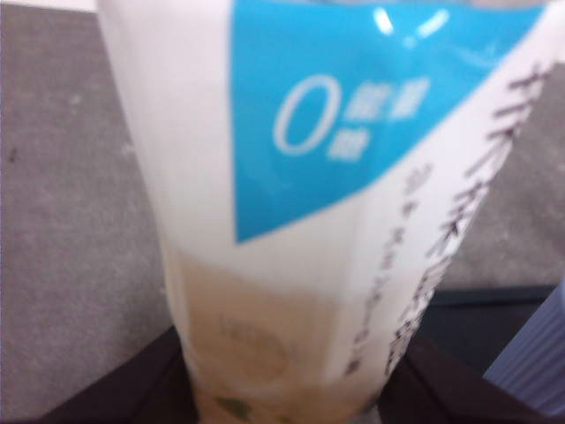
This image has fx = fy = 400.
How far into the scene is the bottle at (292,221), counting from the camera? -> 2.1in
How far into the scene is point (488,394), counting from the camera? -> 2.8in
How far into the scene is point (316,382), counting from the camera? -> 2.9in
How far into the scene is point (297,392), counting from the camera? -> 3.0in
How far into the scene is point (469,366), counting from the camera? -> 9.0in
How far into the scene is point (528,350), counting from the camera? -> 5.6in
